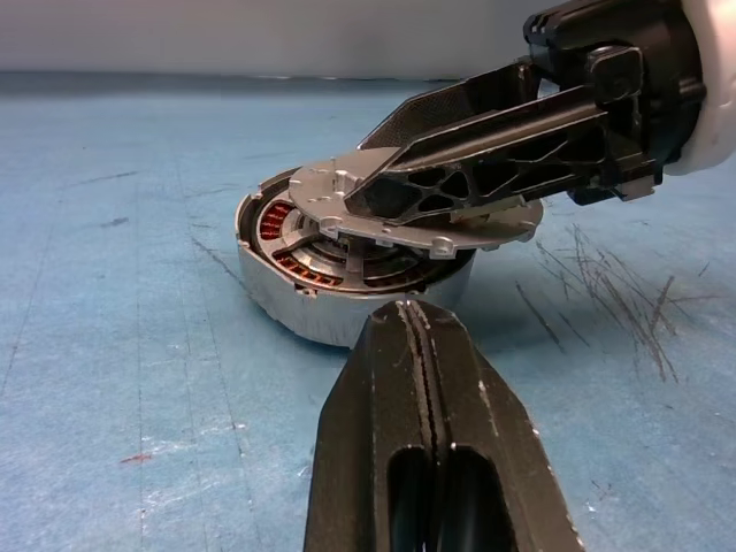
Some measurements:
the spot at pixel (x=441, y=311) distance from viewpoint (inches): 3.6
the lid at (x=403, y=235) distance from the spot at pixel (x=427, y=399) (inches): 3.0
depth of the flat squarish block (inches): not found
